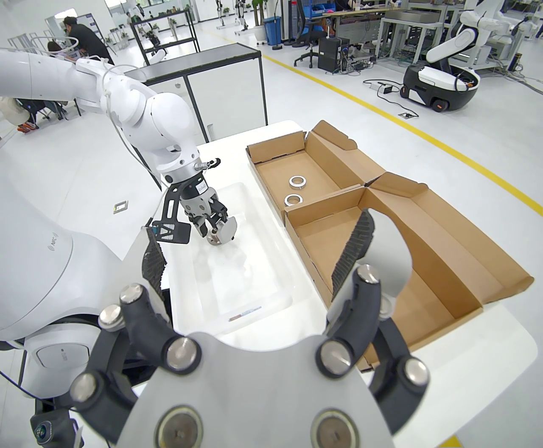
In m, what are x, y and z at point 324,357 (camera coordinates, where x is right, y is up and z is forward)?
(0.017, -0.039, 0.054)

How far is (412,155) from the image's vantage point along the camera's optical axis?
5.476 ft

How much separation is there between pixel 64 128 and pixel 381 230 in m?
4.803

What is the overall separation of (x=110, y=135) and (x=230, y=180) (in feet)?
9.479

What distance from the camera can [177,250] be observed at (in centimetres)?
51.0

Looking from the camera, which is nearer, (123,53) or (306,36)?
(306,36)

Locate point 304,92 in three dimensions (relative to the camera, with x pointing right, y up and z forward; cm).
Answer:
(57.0, 165.9, 273.0)

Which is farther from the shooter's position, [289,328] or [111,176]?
[111,176]

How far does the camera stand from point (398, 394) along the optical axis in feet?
0.172

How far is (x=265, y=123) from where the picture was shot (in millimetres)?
1188

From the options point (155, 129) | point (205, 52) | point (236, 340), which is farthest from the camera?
point (205, 52)

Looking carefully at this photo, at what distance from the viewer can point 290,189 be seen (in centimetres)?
61.2

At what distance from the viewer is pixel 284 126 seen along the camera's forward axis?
2.824 feet

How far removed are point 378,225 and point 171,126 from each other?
12.36 inches

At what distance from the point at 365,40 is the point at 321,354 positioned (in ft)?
15.893

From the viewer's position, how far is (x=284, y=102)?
263.6 centimetres

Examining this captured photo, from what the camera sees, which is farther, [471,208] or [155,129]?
[471,208]

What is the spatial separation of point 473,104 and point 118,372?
3.433 m

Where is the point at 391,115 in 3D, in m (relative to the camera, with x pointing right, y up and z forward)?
(1.387, 1.070, 2.112)

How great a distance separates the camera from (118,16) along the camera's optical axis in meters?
4.105

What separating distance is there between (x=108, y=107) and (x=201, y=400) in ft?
1.332

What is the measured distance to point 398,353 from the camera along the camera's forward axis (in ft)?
0.212

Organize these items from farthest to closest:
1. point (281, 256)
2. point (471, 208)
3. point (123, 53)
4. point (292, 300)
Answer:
point (123, 53), point (471, 208), point (281, 256), point (292, 300)
